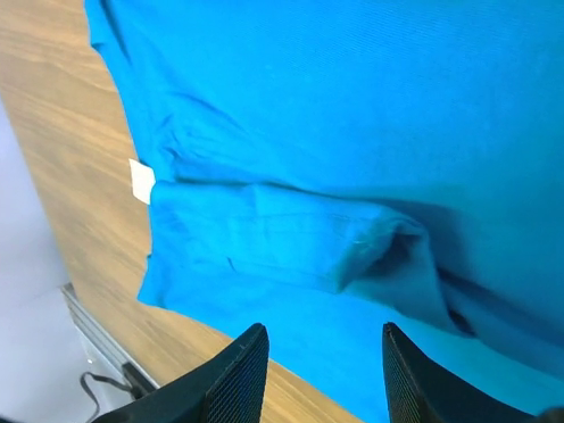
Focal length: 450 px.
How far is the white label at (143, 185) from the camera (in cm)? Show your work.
True span: about 2.5 cm
Opposite edges: (141, 164), (145, 202)
Apparent span = sqrt((145 - 141)^2 + (202 - 164)^2) = 38 px
Distance = focal length * true span / apparent span = 450 * 2.5 / 38 = 29.6 cm
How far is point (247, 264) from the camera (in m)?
0.212
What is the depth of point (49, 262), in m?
0.630
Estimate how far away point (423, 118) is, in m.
0.127
